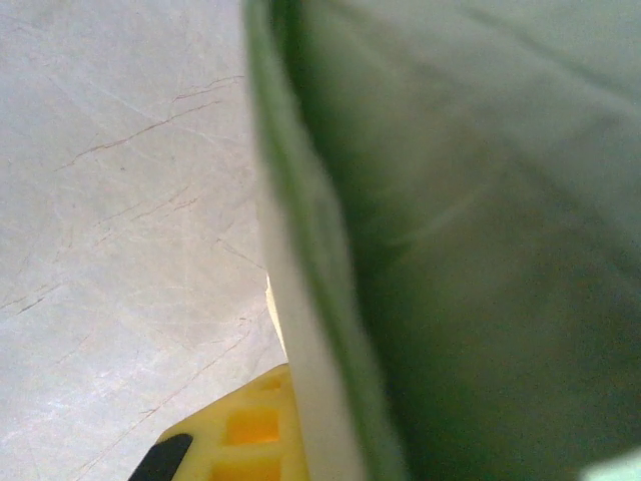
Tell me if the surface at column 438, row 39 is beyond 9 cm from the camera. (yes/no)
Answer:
yes
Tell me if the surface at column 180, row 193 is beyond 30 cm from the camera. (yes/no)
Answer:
no
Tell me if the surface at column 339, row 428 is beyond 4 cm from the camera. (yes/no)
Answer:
yes
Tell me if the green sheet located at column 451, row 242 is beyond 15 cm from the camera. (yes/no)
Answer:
yes
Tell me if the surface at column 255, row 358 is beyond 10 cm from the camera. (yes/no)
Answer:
yes
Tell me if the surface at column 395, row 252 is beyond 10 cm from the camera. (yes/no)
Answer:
yes
